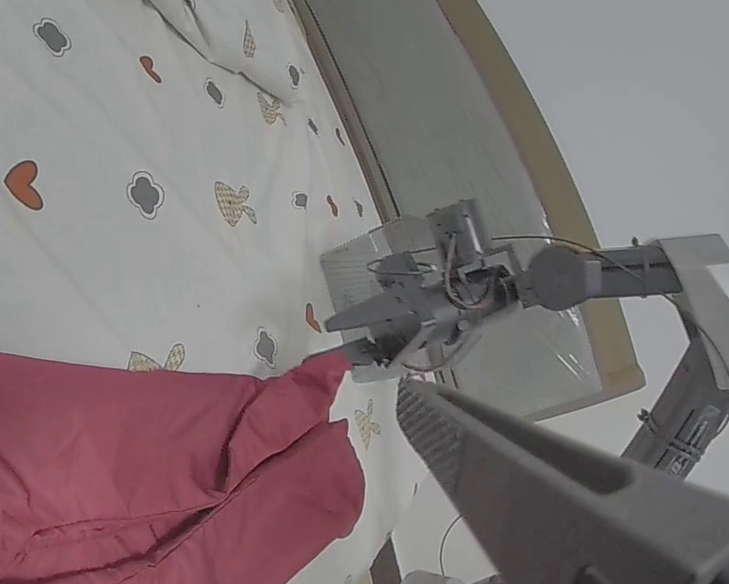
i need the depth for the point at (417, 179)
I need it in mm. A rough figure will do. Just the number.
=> 1132
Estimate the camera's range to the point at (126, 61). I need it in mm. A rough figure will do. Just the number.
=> 447
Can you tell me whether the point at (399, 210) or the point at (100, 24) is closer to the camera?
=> point at (100, 24)
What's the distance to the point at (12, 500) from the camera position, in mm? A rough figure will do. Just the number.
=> 241
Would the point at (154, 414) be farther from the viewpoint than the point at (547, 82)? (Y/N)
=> N
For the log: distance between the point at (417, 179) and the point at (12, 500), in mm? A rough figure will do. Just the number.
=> 1032
